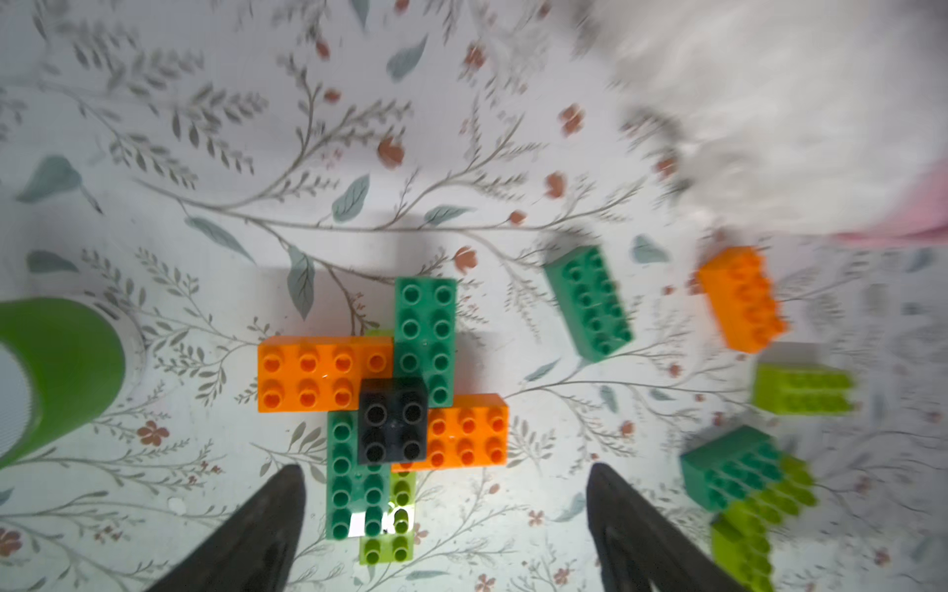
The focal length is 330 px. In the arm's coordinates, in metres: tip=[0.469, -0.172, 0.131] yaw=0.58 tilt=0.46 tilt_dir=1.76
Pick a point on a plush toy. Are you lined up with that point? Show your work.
Plush toy: pixel (801, 91)
Going straight down, the gripper lands at: (429, 407)
Offset right in the image ≈ 0.123 m
Offset up in the image ≈ 0.113 m
Image right, in the arm's axes = (cos(yaw), sin(yaw)) = (cos(0.58), sin(0.58)) = (0.836, 0.548)
Image up, in the arm's axes = (-sin(yaw), cos(yaw)) = (-0.548, 0.836)
Move = offset right · image right + offset up · image up = 0.123 · (0.836, 0.548) + 0.113 · (-0.548, 0.836) = (0.041, 0.162) m
Target = tip + move = (0.469, -0.172) + (0.041, 0.162) = (0.510, -0.010) m
Distance to move = √(0.041² + 0.162²) = 0.167 m
Lined up (within 0.02 m)? 0.167 ≥ 0.02, so no
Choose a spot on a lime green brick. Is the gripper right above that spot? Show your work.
Lime green brick: pixel (791, 389)
Going straight down, the gripper lands at: (429, 407)
Offset right in the image ≈ 0.259 m
Offset up in the image ≈ -0.020 m (as if seen from straight overhead; perspective puts the point's pixel above the landing spot)
Image right, in the arm's axes = (cos(yaw), sin(yaw)) = (cos(0.58), sin(0.58)) = (0.836, 0.548)
Image up, in the arm's axes = (-sin(yaw), cos(yaw)) = (-0.548, 0.836)
Move = offset right · image right + offset up · image up = 0.259 · (0.836, 0.548) + (-0.020) · (-0.548, 0.836) = (0.227, 0.125) m
Target = tip + move = (0.469, -0.172) + (0.227, 0.125) = (0.696, -0.047) m
Distance to move = √(0.227² + 0.125²) = 0.259 m
Lined up (within 0.02 m)? 0.259 ≥ 0.02, so no
